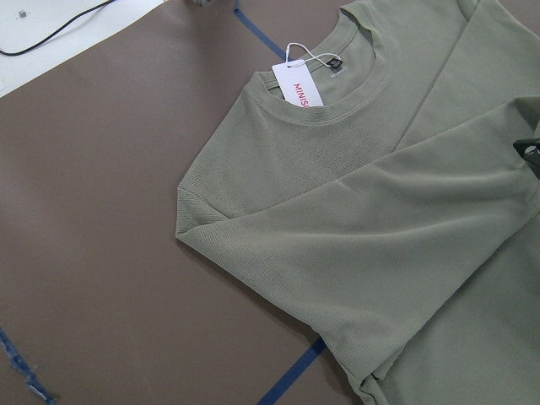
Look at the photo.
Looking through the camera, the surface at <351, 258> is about 37 cm away.
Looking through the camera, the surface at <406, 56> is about 49 cm away.
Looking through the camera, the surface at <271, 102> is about 44 cm away.
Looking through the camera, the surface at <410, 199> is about 41 cm away.
